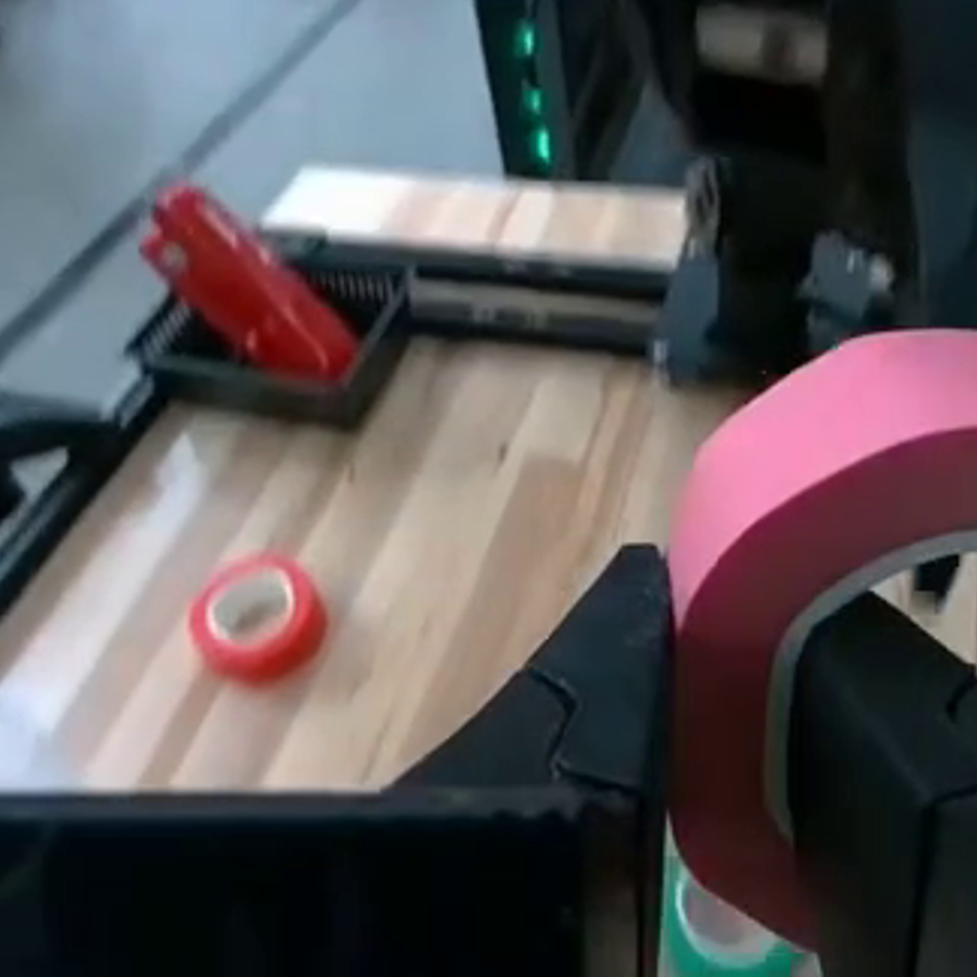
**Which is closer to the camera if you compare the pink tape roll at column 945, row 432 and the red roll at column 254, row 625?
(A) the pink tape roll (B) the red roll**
A

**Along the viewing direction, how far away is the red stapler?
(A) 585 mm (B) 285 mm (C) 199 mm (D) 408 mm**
A

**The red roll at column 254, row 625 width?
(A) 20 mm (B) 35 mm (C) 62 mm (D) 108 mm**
C

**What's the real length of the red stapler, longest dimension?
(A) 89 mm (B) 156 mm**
B

